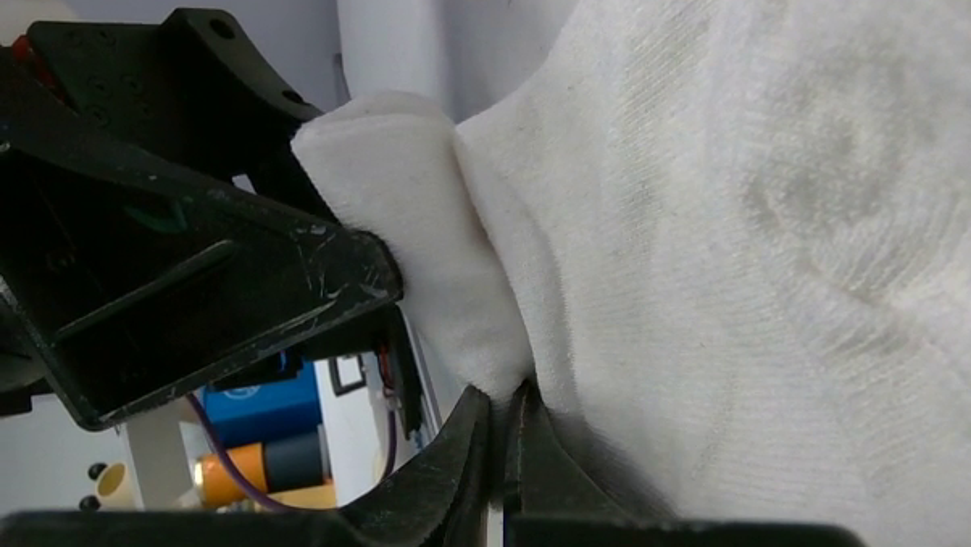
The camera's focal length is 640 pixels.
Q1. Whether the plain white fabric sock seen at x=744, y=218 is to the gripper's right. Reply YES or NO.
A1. YES

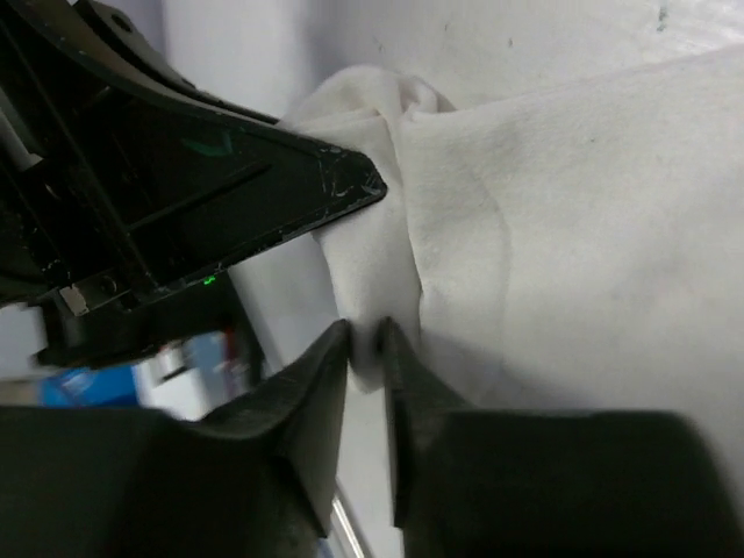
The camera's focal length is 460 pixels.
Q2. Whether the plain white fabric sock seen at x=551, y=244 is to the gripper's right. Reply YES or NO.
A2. YES

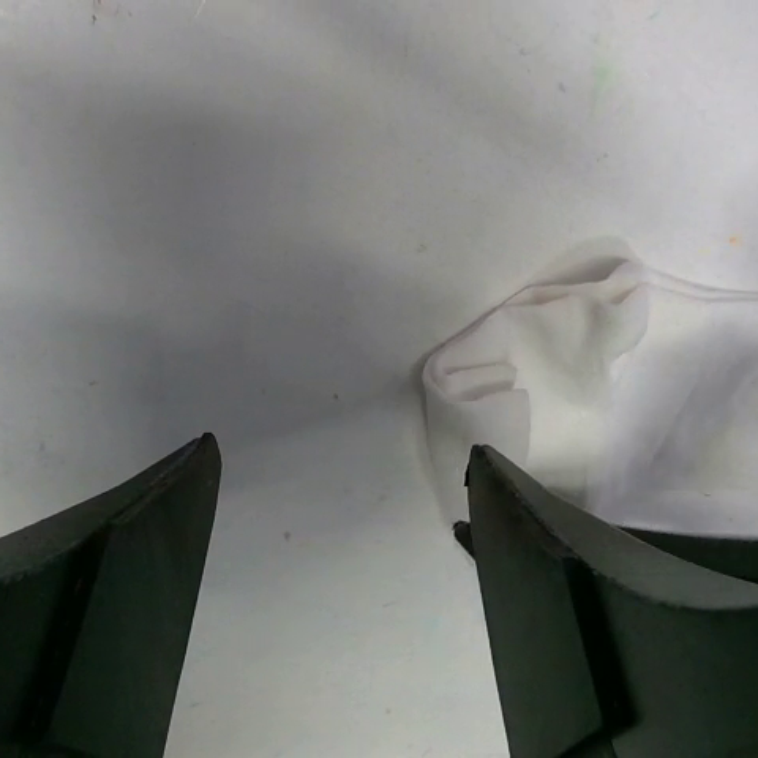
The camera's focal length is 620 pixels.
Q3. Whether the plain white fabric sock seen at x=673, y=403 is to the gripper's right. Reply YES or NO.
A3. YES

